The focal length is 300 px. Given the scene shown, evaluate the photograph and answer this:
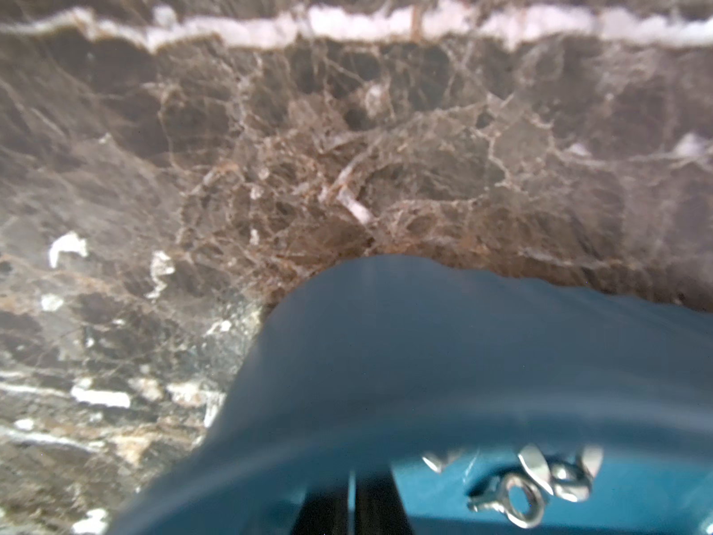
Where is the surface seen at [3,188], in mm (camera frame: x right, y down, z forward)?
(-89, -19, 74)

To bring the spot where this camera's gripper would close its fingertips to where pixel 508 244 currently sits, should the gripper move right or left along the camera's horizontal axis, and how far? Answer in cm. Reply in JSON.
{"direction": "right", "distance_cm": 4.6}

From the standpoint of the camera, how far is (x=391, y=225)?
3.33 inches

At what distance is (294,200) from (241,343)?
0.048 metres

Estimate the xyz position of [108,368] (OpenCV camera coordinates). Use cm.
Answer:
(-8.1, 3.1, 9.6)

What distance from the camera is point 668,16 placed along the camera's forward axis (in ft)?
0.233

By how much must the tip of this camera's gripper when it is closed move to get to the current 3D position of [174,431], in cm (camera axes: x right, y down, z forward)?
(-6.5, 0.6, 1.3)

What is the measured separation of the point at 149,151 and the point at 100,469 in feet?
0.381

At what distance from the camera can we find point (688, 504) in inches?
5.50

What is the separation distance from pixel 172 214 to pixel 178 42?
1.48 inches

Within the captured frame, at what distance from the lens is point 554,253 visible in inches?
3.59

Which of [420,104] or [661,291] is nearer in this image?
[420,104]

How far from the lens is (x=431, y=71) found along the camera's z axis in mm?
71

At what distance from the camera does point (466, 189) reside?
82mm

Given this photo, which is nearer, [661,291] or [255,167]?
[255,167]

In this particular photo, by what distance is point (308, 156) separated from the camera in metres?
0.076

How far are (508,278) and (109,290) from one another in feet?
0.392

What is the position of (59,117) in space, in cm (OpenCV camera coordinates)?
(-7.0, -3.3, 6.9)

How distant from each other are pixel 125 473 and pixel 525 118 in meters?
0.176

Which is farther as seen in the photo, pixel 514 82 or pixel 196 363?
pixel 196 363

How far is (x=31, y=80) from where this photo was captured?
66 mm

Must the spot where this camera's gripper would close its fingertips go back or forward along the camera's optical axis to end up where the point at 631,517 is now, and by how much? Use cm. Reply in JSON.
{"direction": "forward", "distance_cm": 4.6}

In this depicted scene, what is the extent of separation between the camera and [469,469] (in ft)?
0.398

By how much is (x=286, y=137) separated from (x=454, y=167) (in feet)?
0.145

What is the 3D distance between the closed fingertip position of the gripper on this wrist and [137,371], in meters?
0.073
